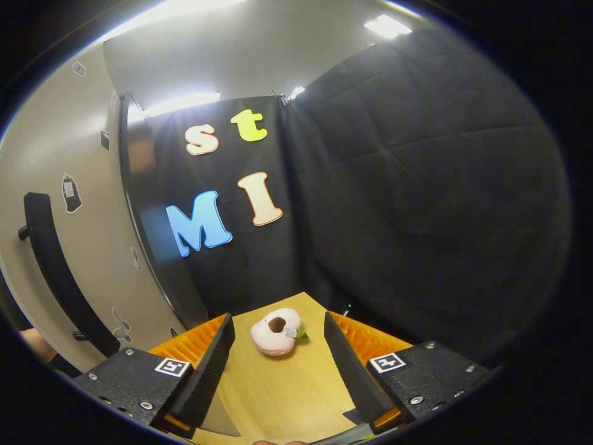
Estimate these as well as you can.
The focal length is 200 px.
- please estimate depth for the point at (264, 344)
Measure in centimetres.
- Approx. 44.9 centimetres
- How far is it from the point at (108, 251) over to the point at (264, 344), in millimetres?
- Approx. 475 millimetres
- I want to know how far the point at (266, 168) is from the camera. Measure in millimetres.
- Approx. 1068 millimetres
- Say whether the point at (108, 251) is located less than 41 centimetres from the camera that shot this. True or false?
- True
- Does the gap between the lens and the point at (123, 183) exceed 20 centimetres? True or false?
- True
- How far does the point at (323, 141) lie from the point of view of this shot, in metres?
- Approx. 0.956 metres
